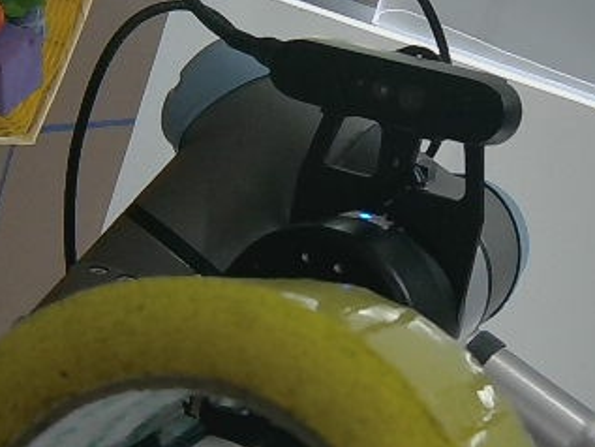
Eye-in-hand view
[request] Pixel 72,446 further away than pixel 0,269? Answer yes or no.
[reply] No
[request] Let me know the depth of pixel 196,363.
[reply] Approximately 5 inches
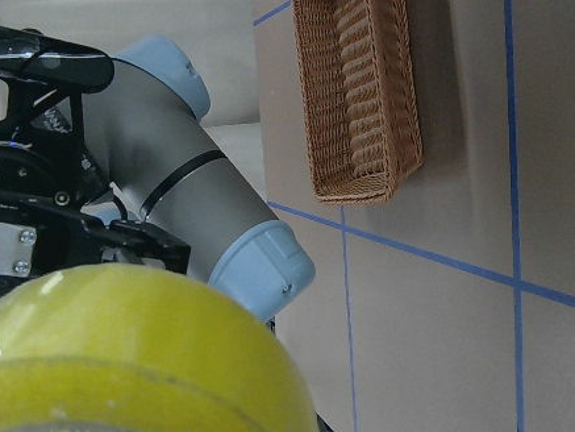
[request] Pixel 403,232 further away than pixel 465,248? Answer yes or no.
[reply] Yes
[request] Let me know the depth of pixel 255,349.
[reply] Approximately 6 inches
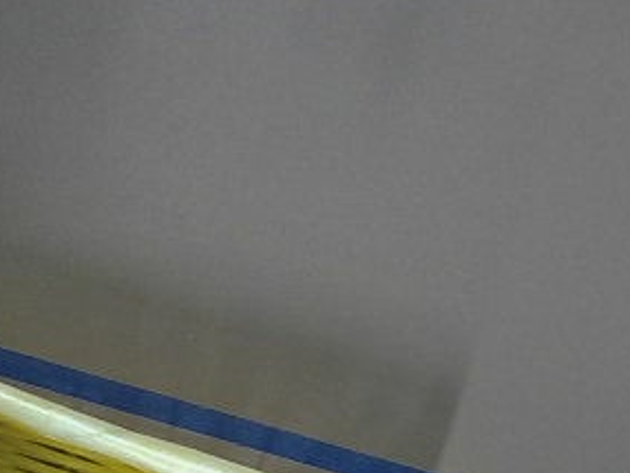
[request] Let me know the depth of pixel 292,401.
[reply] Approximately 15 inches
